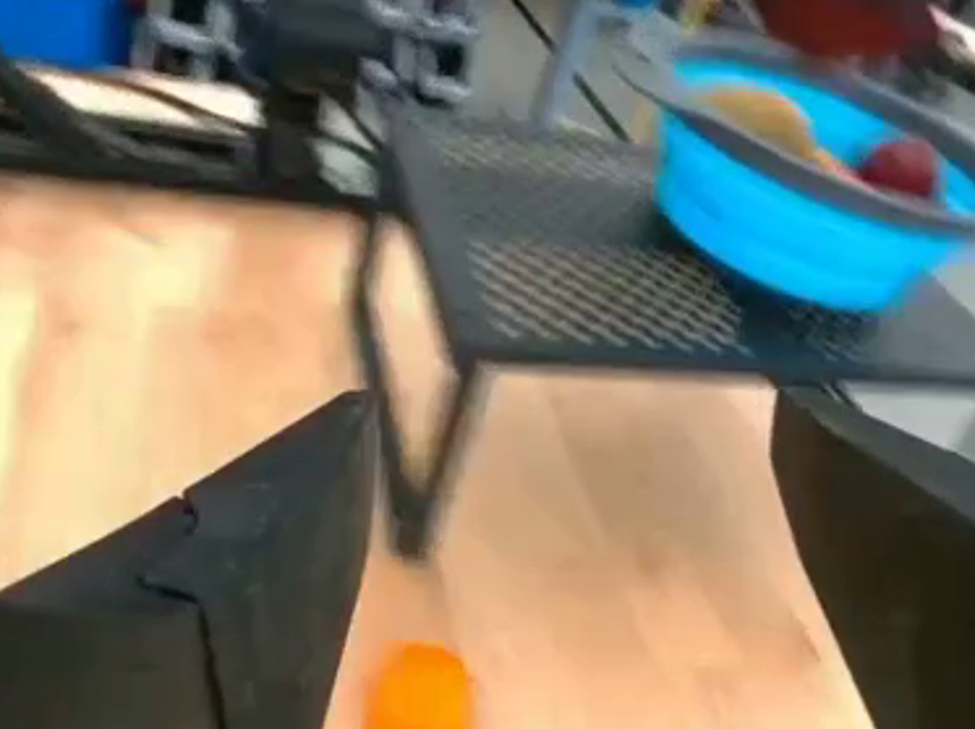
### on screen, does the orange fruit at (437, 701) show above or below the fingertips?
In the image, the orange fruit at (437, 701) is below the fingertips.

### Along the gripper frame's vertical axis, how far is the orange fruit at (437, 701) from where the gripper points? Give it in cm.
Move the gripper 20.7 cm down.

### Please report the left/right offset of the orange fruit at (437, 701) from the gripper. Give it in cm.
I'd say 3.0 cm left.

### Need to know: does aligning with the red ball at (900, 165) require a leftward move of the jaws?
no

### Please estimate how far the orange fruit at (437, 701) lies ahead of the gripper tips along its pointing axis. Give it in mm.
Something like 147 mm.

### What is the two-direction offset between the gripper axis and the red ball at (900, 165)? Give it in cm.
Shift 20.2 cm right and 4.3 cm down.

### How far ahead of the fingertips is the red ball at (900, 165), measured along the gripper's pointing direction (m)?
0.335 m.

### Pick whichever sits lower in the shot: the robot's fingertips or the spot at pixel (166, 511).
In the shot, the spot at pixel (166, 511) appears lower than the robot's fingertips.

